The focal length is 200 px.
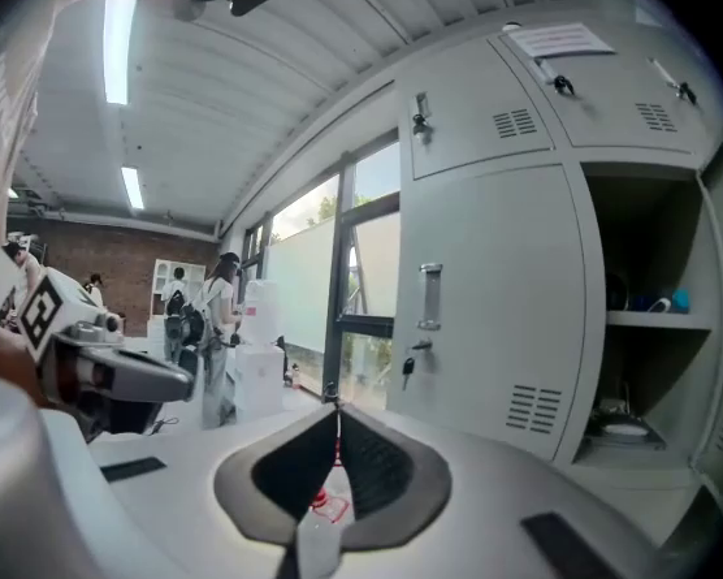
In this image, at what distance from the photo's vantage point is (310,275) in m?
1.82

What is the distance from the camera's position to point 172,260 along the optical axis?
8.969 feet

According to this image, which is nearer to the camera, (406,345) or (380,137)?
(406,345)

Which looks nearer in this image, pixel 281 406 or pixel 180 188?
pixel 281 406

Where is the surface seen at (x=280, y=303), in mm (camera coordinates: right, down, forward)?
(-560, 95, 1281)

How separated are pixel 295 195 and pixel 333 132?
983 millimetres

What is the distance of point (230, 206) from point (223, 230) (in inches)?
25.16

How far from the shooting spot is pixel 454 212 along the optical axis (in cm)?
30.9

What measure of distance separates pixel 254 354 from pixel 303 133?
1841 mm

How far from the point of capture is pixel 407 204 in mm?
370

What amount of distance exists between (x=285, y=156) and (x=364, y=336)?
1.89 meters

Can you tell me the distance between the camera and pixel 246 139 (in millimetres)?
1624

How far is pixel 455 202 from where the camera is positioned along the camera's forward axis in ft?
1.01

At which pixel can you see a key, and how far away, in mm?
[410,362], 295 mm

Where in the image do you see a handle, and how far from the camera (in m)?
(429,296), 0.318 m

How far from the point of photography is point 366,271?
1.41 meters

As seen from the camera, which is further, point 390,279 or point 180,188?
point 180,188

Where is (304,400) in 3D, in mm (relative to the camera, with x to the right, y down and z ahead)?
(-466, 933, 1462)

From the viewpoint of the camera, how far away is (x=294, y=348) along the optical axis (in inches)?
73.64

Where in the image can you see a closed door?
(481, 298)
